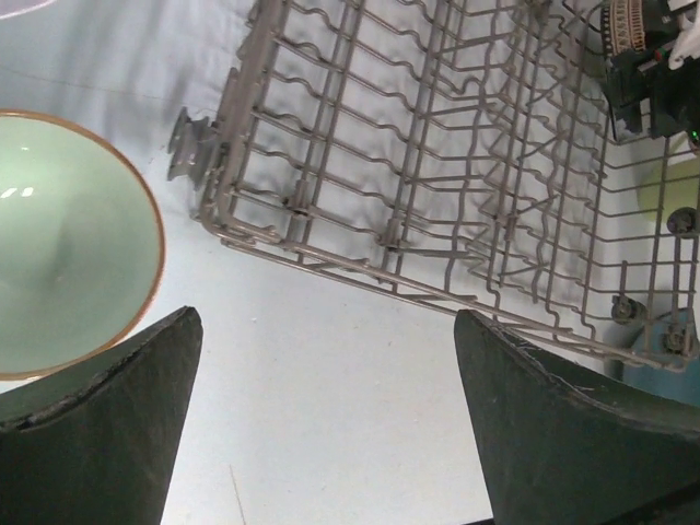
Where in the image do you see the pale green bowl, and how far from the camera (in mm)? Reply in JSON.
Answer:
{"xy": [8, 246], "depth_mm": 248}

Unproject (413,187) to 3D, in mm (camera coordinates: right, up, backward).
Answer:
(53, 63, -395)

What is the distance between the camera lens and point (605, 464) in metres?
0.070

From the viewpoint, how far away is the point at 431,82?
41.3 centimetres

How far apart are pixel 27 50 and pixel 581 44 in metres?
0.528

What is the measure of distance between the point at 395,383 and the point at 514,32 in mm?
358

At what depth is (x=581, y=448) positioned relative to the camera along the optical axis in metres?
0.076

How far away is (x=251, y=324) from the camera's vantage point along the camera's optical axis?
32.2 centimetres

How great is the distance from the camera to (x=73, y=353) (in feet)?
0.704

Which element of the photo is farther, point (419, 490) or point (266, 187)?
point (419, 490)

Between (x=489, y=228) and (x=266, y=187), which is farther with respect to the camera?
(x=489, y=228)

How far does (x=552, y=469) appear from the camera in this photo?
0.086 meters

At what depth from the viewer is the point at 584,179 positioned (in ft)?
1.721

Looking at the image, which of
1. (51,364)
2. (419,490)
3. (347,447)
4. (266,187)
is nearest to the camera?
(51,364)

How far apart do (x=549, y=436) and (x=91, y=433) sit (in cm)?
8.3

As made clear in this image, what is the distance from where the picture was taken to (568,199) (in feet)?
1.672

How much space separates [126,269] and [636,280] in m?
0.555

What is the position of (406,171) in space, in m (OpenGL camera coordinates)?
(0.046, 0.075, -0.389)
